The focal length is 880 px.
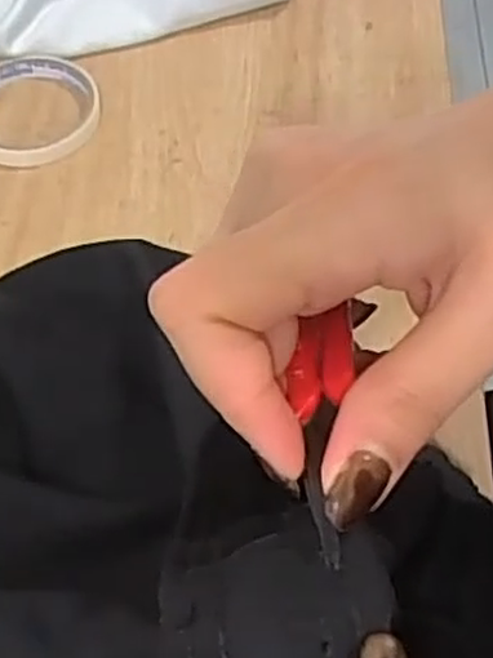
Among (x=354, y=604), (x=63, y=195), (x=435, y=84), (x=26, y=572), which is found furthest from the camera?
(x=435, y=84)

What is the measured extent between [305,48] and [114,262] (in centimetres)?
23.8

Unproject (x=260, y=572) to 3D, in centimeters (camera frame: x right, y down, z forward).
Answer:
(0.3, 4.9, 17.8)

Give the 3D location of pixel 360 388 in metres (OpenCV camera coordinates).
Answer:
(0.024, 0.012, 0.185)

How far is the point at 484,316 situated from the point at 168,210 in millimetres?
350

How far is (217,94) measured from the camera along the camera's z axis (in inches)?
22.35

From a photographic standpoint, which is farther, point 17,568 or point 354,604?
point 17,568

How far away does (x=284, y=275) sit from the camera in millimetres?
173

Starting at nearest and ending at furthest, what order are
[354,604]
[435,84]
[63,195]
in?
[354,604] → [63,195] → [435,84]

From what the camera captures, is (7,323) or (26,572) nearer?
(26,572)

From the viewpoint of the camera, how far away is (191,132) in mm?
550

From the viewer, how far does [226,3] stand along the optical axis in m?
0.59

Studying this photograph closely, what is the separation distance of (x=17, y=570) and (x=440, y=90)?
0.40 metres

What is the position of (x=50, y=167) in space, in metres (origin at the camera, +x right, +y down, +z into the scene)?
(-0.119, -0.099, 0.527)

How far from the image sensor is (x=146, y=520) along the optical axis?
0.36 m

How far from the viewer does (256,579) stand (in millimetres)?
176

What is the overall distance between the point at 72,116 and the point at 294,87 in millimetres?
145

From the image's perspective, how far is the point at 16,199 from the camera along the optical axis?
51.3 centimetres

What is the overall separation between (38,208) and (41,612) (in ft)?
0.98

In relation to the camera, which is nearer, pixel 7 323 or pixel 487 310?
pixel 487 310

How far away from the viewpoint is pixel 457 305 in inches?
7.22

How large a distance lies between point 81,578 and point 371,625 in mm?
209

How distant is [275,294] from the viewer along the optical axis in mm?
174
